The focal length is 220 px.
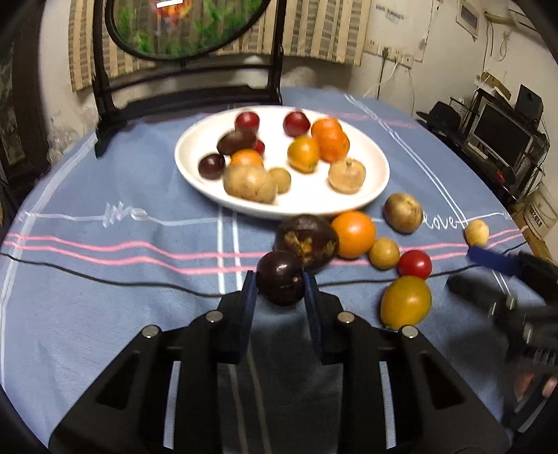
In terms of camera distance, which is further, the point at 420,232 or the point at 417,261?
the point at 420,232

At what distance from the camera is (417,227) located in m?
0.189

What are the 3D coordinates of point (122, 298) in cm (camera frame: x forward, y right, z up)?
(12.5, -12.1, -6.0)

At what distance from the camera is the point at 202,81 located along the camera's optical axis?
814 mm

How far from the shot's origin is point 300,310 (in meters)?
0.141

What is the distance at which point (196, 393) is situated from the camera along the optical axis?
41 millimetres

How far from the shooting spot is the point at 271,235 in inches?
7.19

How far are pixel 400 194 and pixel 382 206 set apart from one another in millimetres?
28

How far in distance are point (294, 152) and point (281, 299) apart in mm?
165

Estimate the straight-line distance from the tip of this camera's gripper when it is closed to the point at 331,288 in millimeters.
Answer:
49

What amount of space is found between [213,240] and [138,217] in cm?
7.8

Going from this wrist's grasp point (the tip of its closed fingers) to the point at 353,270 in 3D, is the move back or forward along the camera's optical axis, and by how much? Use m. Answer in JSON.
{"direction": "forward", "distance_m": 0.036}

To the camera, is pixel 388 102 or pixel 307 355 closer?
pixel 307 355

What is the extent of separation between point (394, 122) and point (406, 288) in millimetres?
431

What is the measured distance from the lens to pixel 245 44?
0.694 metres

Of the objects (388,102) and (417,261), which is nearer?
(417,261)

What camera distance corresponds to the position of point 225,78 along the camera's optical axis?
0.830 m

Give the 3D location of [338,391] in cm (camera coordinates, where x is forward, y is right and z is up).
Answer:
(10.1, 3.8, -10.9)

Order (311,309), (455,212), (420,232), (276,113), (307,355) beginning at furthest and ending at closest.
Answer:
(276,113)
(455,212)
(420,232)
(307,355)
(311,309)

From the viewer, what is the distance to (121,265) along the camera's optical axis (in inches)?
5.61

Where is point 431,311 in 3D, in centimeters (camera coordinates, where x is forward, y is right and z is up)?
(13.9, 13.3, -7.8)

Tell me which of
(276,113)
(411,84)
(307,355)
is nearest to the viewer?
(307,355)

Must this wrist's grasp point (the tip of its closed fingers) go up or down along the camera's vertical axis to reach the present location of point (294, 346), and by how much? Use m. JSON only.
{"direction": "down", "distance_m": 0.047}

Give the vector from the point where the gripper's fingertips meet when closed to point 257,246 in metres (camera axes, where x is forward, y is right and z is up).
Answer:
(0.043, -0.017, 0.014)

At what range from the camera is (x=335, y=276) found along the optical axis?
161 mm

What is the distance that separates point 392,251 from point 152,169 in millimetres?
283

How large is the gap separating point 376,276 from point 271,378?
0.115m
